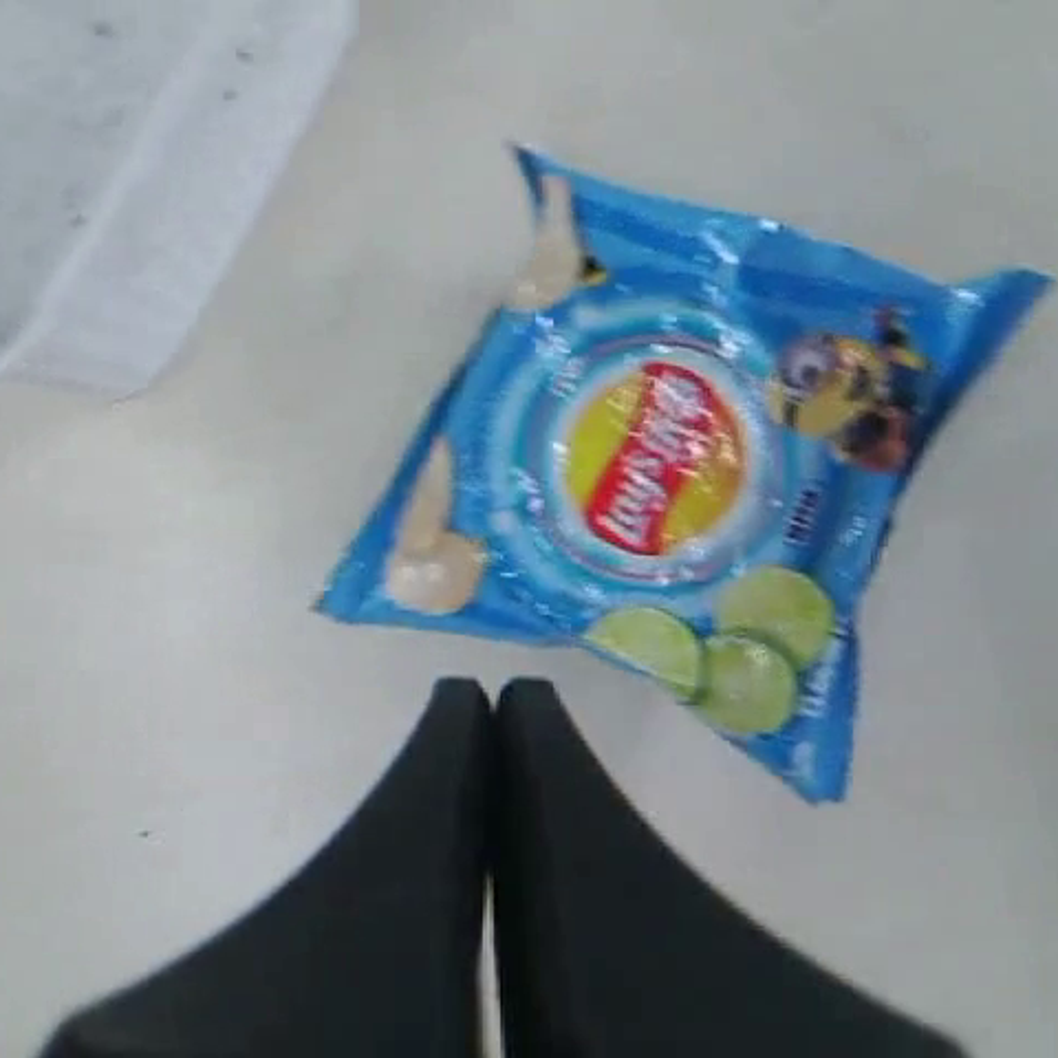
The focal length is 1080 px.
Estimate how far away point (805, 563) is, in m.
0.23
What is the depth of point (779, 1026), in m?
0.06
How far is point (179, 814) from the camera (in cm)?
28.3
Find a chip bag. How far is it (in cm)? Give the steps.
Position in the image: (653, 479)
Edges: (598, 654), (772, 220)
Size in the image = √((772 - 598)² + (654 - 220)²) = 468 px
Actual size ≈ 10.1 cm
Distance from the camera = focal length × actual size / size in the image = 1080 × 10.1 / 468 = 23.3 cm
